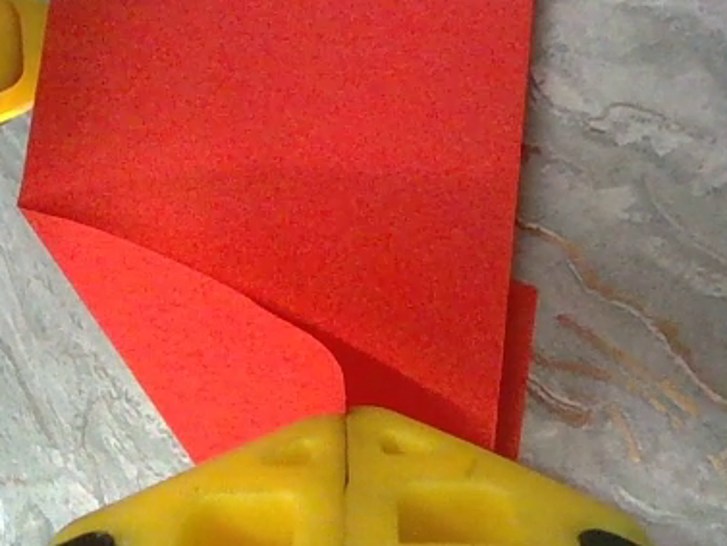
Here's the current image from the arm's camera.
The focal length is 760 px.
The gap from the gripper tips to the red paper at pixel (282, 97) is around 67 mm.
